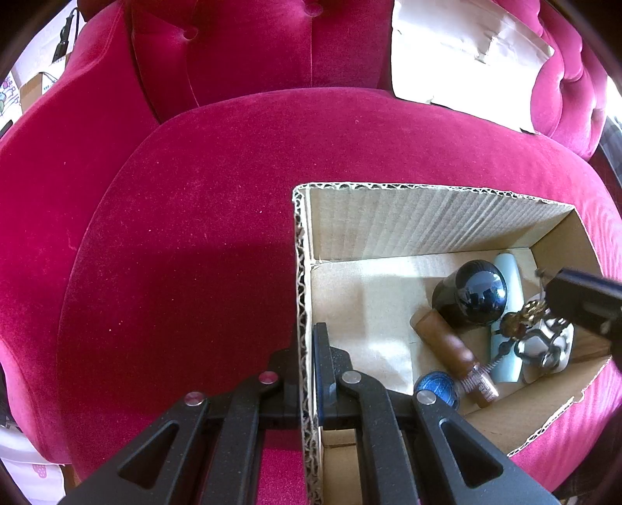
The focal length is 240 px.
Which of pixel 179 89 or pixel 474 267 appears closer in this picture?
pixel 474 267

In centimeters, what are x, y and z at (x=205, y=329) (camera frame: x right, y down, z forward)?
(-8.7, 5.7, 17.5)

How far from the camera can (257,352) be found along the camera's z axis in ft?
0.550

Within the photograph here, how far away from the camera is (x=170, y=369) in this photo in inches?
6.29

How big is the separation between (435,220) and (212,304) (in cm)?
18.0

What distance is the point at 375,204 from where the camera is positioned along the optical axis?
12.6 centimetres

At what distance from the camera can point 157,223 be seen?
0.226 metres

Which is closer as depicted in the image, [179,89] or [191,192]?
[191,192]

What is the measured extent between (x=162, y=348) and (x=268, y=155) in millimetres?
227

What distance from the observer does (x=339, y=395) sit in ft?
0.227

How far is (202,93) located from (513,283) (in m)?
0.563

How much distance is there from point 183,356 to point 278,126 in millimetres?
286

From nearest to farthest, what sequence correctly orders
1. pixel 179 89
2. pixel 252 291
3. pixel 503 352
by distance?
pixel 503 352, pixel 252 291, pixel 179 89

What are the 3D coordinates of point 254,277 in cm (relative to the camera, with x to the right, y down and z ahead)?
(-4.8, 1.5, 19.3)

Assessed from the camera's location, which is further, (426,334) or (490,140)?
(490,140)

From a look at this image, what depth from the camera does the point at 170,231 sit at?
21.9cm

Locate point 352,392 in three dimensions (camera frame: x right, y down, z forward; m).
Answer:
(0.013, 0.043, 0.067)

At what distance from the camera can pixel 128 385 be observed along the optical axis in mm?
152

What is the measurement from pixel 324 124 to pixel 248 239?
0.184 meters

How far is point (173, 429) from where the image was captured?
0.048m

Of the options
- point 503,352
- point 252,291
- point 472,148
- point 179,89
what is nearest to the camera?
point 503,352

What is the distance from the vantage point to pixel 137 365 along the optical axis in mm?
160

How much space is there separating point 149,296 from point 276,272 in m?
0.130
